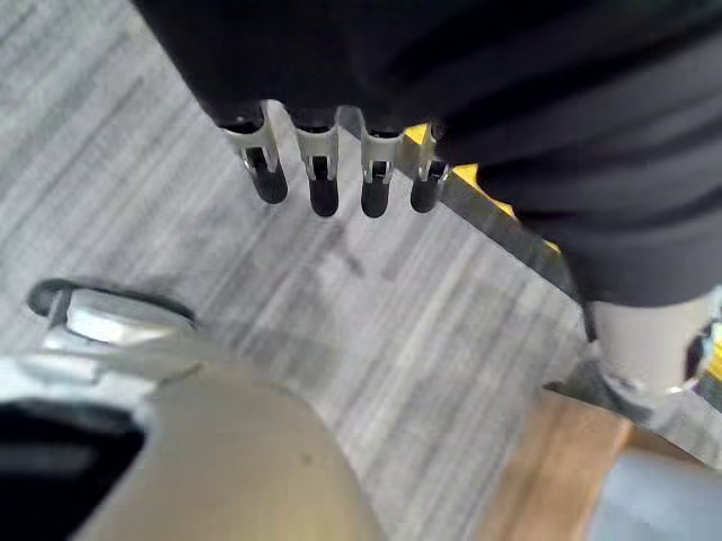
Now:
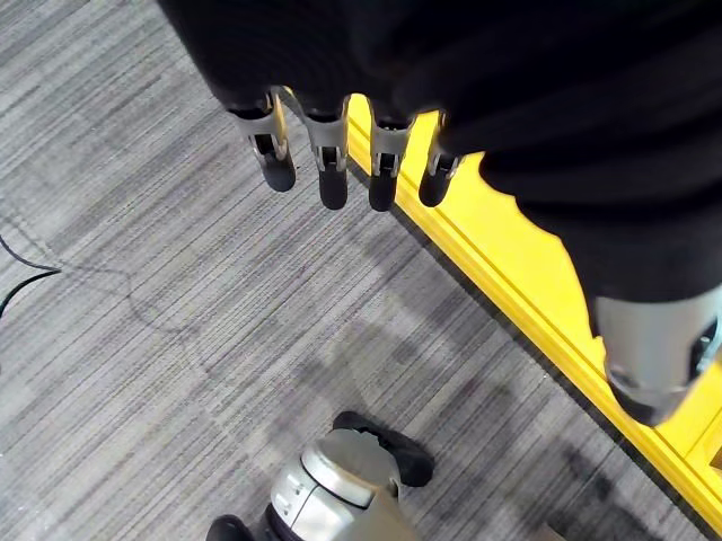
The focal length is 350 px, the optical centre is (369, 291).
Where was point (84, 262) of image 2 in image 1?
out of view
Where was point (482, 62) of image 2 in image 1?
on the gripper
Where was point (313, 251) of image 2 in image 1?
hidden
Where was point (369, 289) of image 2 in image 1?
hidden
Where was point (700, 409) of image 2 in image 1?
hidden
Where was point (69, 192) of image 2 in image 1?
out of view
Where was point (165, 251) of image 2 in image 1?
[67, 166]
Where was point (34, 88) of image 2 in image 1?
out of view
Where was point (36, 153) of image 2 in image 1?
out of view
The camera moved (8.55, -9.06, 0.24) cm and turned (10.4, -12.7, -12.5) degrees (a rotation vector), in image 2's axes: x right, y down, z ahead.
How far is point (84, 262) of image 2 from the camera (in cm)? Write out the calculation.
Match in image 1: out of view, so can't triangulate
Depth ≈ 62.4 cm
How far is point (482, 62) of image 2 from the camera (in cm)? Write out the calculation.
Match in image 1: it moves with the camera, so can't triangulate
Depth ≈ 4.7 cm
